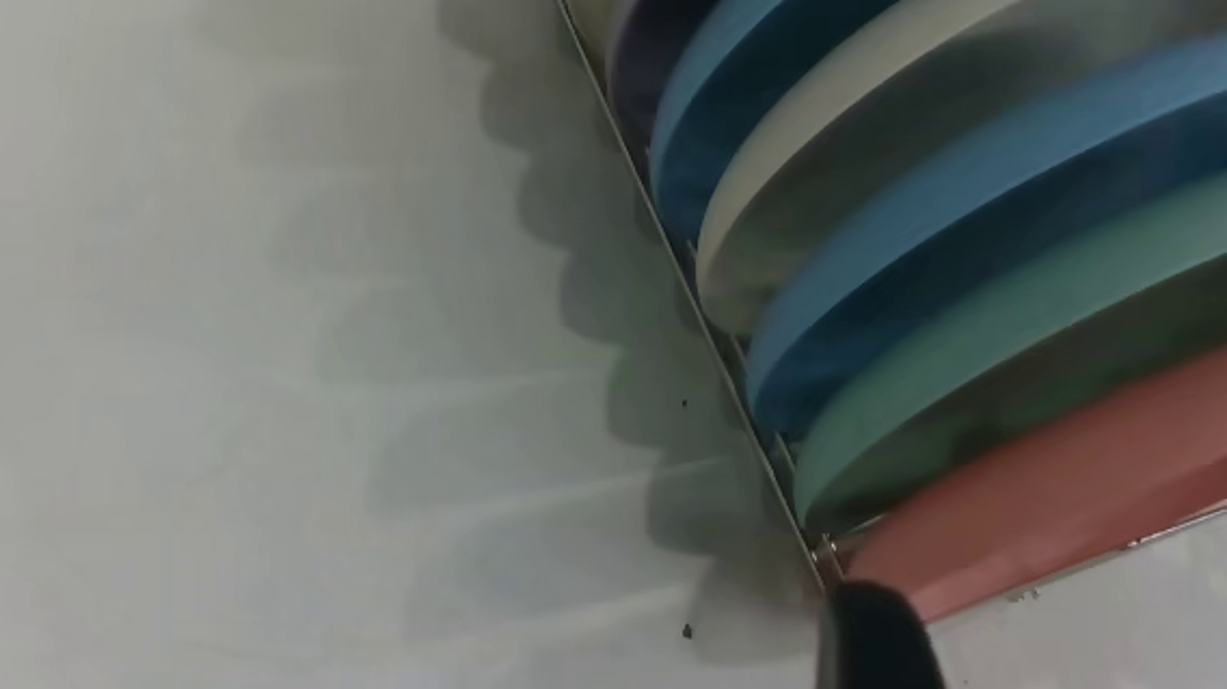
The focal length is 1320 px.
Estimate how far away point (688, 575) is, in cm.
41.5
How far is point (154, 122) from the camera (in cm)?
38.5
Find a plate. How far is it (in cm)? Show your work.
Position in the image: (1109, 143)
Edge pixels: (965, 136), (1034, 253)
Apparent size = √((1034 - 965)² + (253 - 136)²) = 136 px
Physical size ≈ 3.4 cm
Distance = focal length · physical size / apparent size = 1320 · 3.4 / 136 = 33.0 cm
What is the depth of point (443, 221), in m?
0.424
